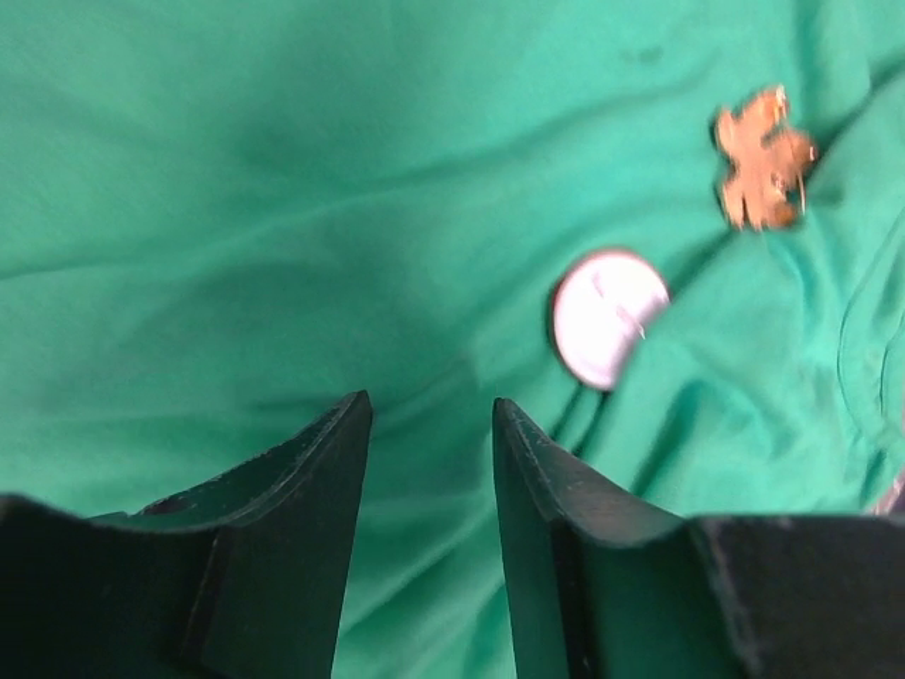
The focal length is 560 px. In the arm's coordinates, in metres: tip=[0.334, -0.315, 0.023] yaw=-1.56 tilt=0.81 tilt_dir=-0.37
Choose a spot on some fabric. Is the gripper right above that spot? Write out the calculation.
Fabric: at (277, 205)
Where the gripper would land: (426, 407)
Error right in the image ≈ -0.036 m
Error up in the image ≈ 0.051 m
Image right, in the arm's axes = (cos(yaw), sin(yaw)) = (cos(-1.56), sin(-1.56)) = (0.011, -1.000)
Image up, in the arm's axes = (-sin(yaw), cos(yaw)) = (1.000, 0.011)
Move = error right × image right + error up × image up = -0.036 × (0.011, -1.000) + 0.051 × (1.000, 0.011) = (0.051, 0.037) m
Target = tip + move = (0.334, -0.315) + (0.051, 0.037) = (0.385, -0.278) m
Length of the move = √(0.051² + 0.037²) = 0.063 m
Lined up (within 0.02 m)? 0.063 ≥ 0.02, so no
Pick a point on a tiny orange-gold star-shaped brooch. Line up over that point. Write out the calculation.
Tiny orange-gold star-shaped brooch: at (771, 154)
Where the gripper would land: (426, 407)
Error right in the image ≈ 0.120 m
Error up in the image ≈ 0.076 m
Image right, in the arm's axes = (cos(yaw), sin(yaw)) = (cos(-1.56), sin(-1.56)) = (0.011, -1.000)
Image up, in the arm's axes = (-sin(yaw), cos(yaw)) = (1.000, 0.011)
Move = error right × image right + error up × image up = 0.120 × (0.011, -1.000) + 0.076 × (1.000, 0.011) = (0.077, -0.119) m
Target = tip + move = (0.334, -0.315) + (0.077, -0.119) = (0.411, -0.434) m
Length of the move = √(0.077² + (-0.119)²) = 0.142 m
Lined up before moving (within 0.02 m)? 0.142 ≥ 0.02, so no
